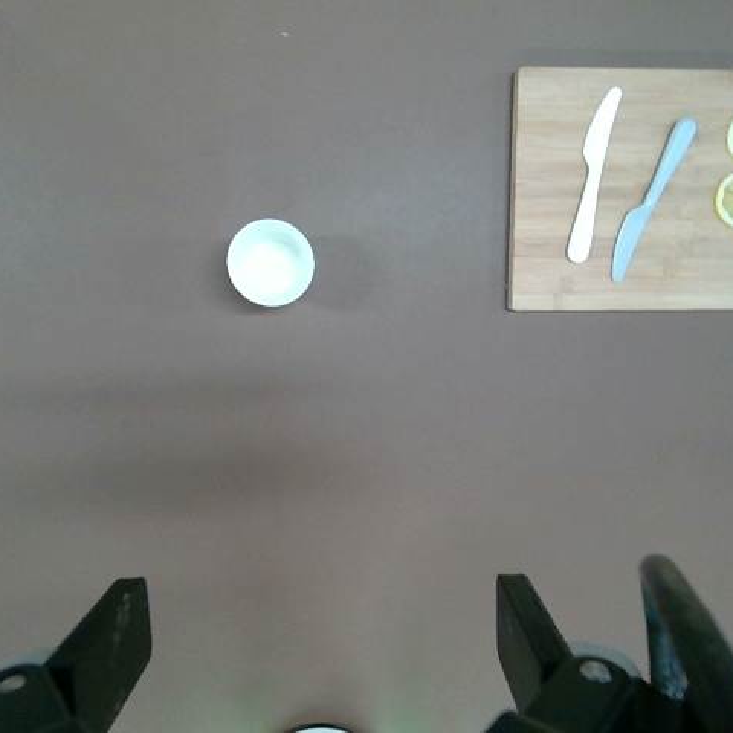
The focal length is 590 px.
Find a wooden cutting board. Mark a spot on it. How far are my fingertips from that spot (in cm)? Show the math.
Where the fingertips would meet: pixel (321, 584), depth ≈ 16.4 cm
Wooden cutting board: pixel (695, 263), depth ≈ 61.4 cm
Forward = object depth - fingertip depth = 61.4 - 16.4 = 45.0 cm
Right of the fingertips ≈ 36.1 cm
Down from the fingertips ≈ -17.0 cm
Distance = √(forward² + right² + down²) = √(45.0² + 36.1² + (-17.0)²) = 60.1 cm
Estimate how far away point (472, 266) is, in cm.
61.4
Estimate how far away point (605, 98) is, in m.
0.58
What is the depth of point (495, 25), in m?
0.58
